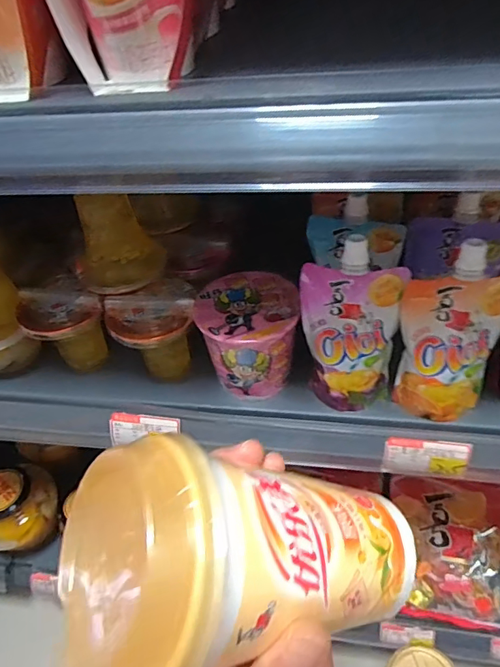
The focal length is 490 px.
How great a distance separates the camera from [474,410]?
0.446 metres

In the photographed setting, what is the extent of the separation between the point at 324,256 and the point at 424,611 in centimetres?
53.7

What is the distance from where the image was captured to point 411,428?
1.451 ft

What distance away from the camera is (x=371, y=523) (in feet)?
0.680

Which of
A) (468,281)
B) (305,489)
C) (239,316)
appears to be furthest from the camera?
(239,316)

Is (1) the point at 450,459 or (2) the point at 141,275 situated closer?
(1) the point at 450,459

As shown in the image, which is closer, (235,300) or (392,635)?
(235,300)

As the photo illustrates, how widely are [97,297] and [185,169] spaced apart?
9.07 inches

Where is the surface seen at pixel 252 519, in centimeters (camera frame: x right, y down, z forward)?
(0.1, 6.2, 16.1)

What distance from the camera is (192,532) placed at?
14.1cm

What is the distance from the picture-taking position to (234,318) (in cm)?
42.7

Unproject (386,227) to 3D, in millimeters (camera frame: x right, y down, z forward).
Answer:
(118, -92, 421)

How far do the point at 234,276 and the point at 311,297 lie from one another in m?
0.101

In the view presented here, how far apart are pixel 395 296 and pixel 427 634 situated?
548mm

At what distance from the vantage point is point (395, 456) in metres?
0.443

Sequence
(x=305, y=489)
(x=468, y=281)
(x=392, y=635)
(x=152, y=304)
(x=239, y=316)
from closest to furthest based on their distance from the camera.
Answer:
(x=305, y=489)
(x=468, y=281)
(x=239, y=316)
(x=152, y=304)
(x=392, y=635)

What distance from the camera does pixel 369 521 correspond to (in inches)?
8.11

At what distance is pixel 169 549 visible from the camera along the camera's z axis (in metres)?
0.138

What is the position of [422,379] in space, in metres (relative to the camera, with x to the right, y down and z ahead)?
(0.147, 0.039, 0.413)

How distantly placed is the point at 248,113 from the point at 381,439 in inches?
11.98

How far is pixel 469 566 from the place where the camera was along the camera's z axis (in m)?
0.664

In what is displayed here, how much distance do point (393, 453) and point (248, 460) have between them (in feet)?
0.892
